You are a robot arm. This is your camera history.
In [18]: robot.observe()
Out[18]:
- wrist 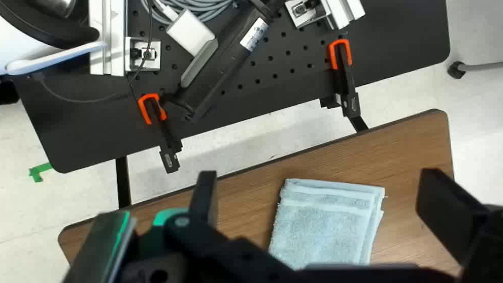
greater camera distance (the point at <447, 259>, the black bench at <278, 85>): point at <447, 259>
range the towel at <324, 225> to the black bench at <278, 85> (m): 0.240
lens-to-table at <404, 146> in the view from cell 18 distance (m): 0.594
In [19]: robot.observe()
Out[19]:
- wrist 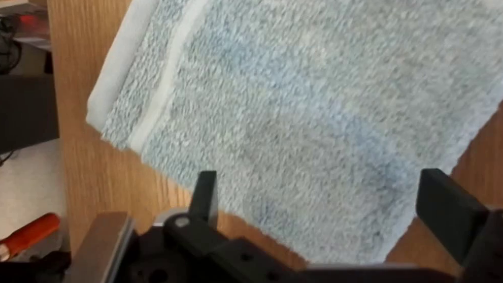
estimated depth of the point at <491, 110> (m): 0.175
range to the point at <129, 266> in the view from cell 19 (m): 0.101
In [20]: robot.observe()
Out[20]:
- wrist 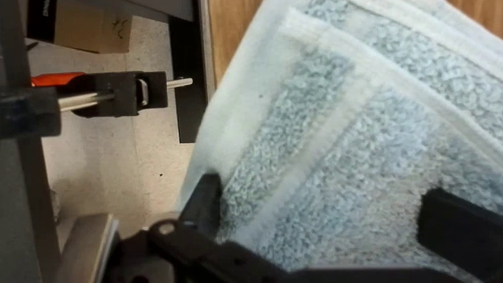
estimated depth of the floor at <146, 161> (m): 0.880
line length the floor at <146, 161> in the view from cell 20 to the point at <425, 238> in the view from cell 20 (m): 0.804
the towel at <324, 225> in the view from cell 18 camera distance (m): 0.599
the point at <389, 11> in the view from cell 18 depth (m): 0.521
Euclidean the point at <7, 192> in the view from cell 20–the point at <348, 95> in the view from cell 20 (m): 0.151
